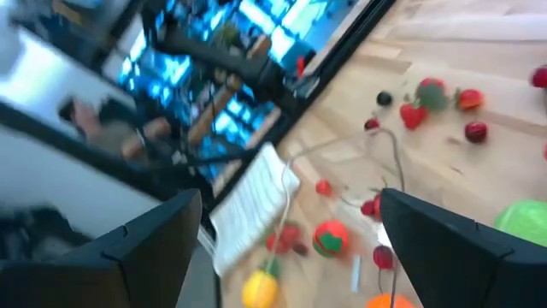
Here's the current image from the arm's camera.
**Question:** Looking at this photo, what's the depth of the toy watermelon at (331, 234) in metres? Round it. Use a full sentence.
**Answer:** The distance from the camera to the toy watermelon at (331, 234) is 0.35 m.

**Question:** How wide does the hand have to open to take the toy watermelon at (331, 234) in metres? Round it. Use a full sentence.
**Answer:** Width-wise, the toy watermelon at (331, 234) comes in at 0.04 m.

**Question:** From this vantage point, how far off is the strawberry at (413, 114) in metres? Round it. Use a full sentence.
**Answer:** From where the picture was taken, the strawberry at (413, 114) is about 0.37 m away.

